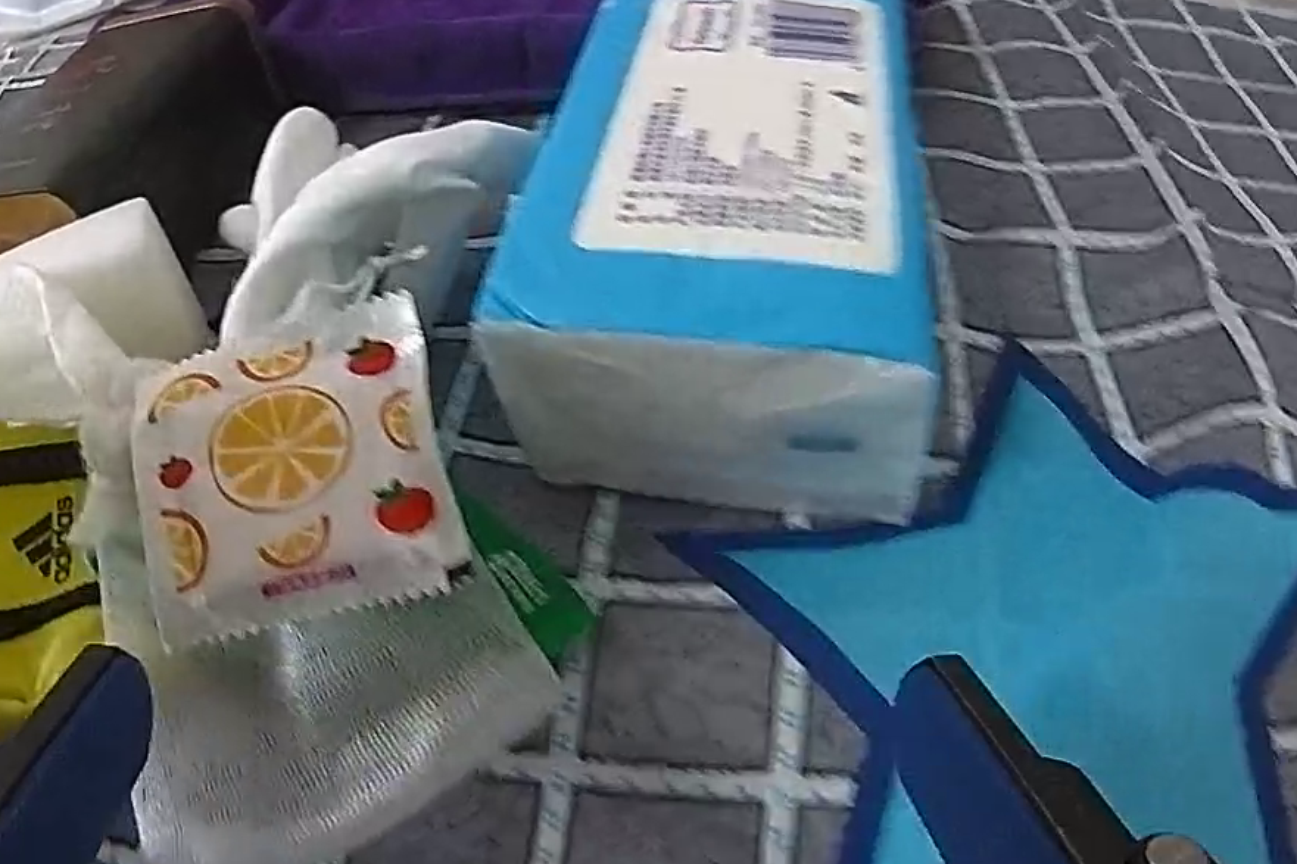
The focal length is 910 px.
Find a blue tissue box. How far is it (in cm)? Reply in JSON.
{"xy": [702, 312], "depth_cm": 16.3}
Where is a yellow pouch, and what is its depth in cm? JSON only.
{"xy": [6, 605], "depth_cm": 19.3}
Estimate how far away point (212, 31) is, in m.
0.292
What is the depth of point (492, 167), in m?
0.233
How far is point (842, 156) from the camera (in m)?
0.182
